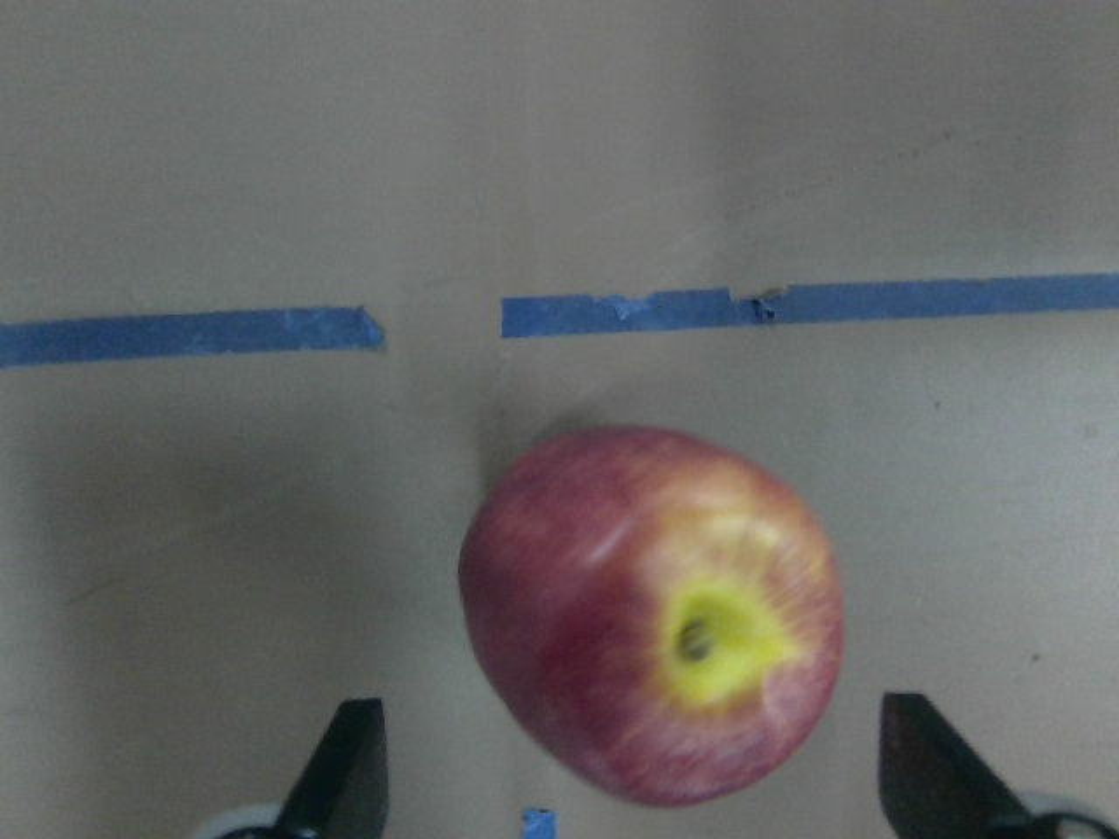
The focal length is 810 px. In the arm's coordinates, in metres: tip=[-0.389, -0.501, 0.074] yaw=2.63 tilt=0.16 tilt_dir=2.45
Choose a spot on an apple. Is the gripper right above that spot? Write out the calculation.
Apple: at (639, 663)
Going straight down, the gripper lands at: (599, 656)
Gap right in the picture ≈ 0.009 m
Gap up in the picture ≈ -0.001 m
Picture right, in the arm's axes = (cos(yaw), sin(yaw)) = (cos(2.63), sin(2.63)) = (-0.872, 0.490)
Picture up, in the arm's axes = (-sin(yaw), cos(yaw)) = (-0.490, -0.872)
Move = gap right * picture right + gap up * picture up = 0.009 * (-0.872, 0.490) + (-0.001) * (-0.490, -0.872) = (-0.007, 0.005) m
Target = tip + move = (-0.389, -0.501) + (-0.007, 0.005) = (-0.396, -0.496) m
Distance to move = sqrt((-0.007)^2 + 0.005^2) = 0.009 m
Lined up (within 0.02 m)? 0.009 < 0.02, so yes
